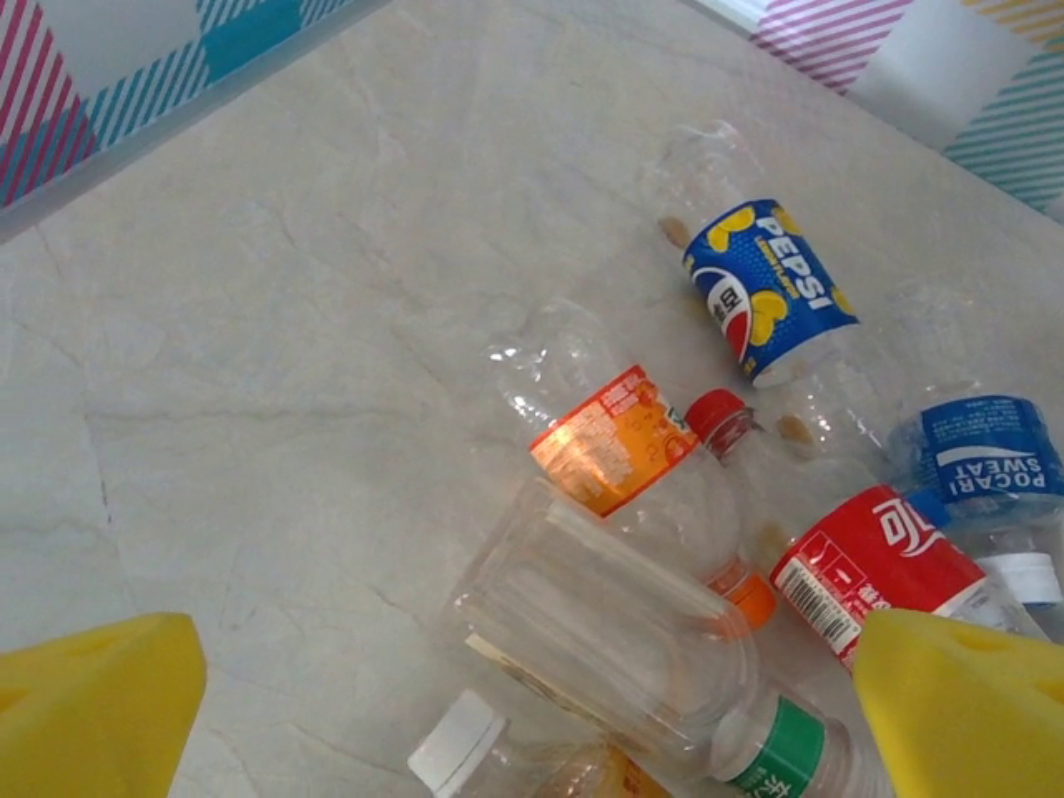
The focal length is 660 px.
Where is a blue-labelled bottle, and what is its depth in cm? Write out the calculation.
Location: (782, 311)
Edge pixels: (692, 280), (793, 222)
Size in pixels = √((793 - 692)² + (280 - 222)²) = 116 px
True size ≈ 5.5 cm
Distance = focal length · true size / size in pixels = 660 · 5.5 / 116 = 31.3 cm
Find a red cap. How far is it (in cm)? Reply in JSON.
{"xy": [719, 406], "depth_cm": 30.0}
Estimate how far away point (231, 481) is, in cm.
26.3
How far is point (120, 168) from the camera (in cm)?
32.1
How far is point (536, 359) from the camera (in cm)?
26.5
